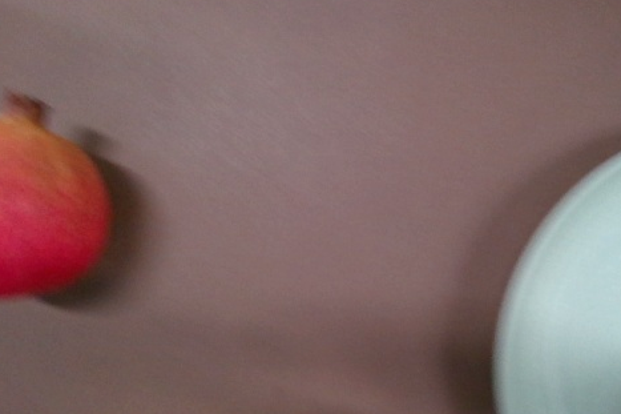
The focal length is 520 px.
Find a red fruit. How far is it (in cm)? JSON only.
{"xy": [35, 203], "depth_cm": 20.4}
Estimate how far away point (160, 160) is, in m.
0.26
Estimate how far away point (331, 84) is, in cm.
25.9
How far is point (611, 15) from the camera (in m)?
0.26
